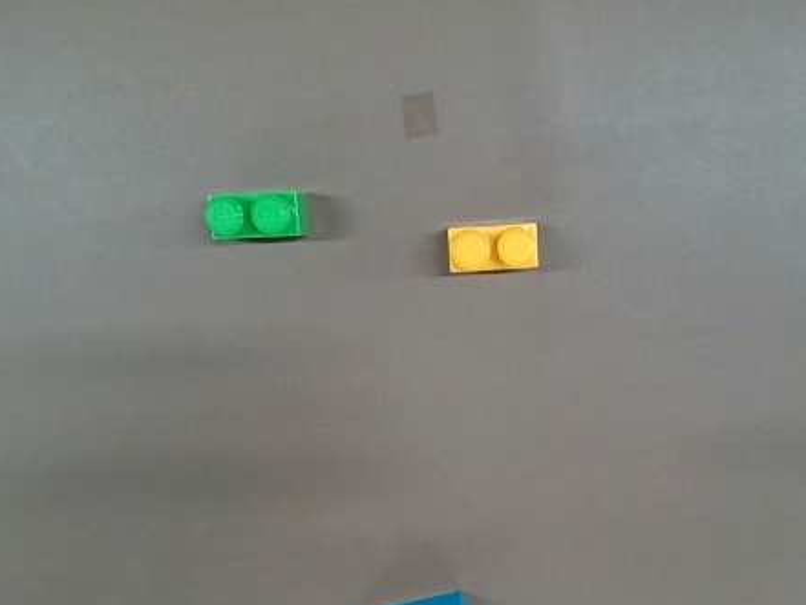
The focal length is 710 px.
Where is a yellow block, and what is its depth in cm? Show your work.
Pixel: (499, 247)
Opposite edges: (448, 250), (536, 245)
Apparent size = √((536 - 448)² + (250 - 245)²) = 88 px
Real size ≈ 6.1 cm
Depth = focal length · real size / apparent size = 710 · 6.1 / 88 = 49.2 cm
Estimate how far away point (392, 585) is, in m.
0.59
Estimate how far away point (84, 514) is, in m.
0.58
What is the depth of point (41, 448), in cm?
57.3
